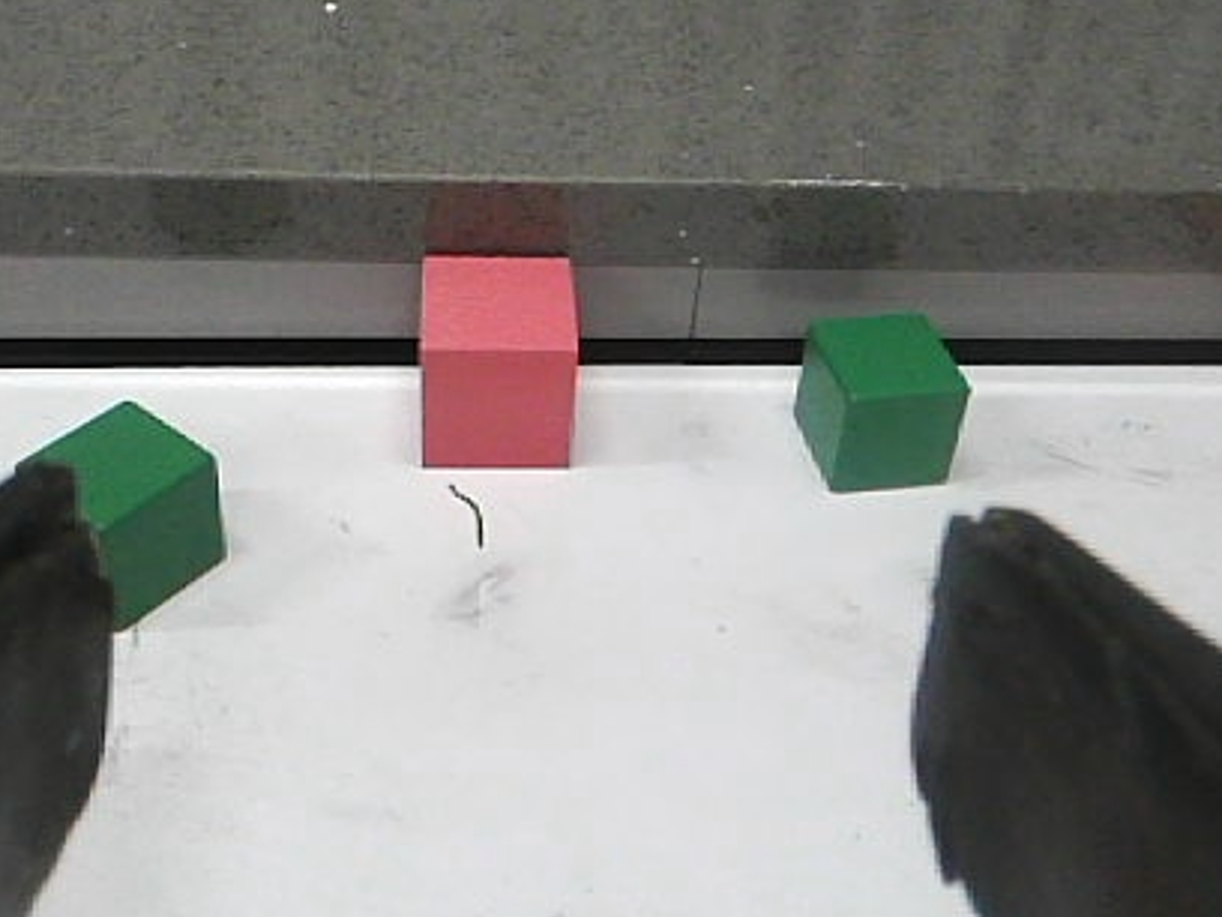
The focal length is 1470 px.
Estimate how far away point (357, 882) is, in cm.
43.1
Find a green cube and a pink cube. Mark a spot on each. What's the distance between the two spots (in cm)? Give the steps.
Green cube: pixel (882, 385), depth ~ 55.3 cm
Pink cube: pixel (501, 316), depth ~ 55.9 cm
Difference across the image ~ 14.6 cm
Depth difference = 55.9 - 55.3 = 0.6 cm
Straight-line distance = sqrt(difference across the image**2 + depth difference**2) = sqrt(14.6**2 + 0.6**2) = 14.6 cm
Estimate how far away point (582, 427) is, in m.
0.60
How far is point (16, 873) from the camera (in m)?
0.10
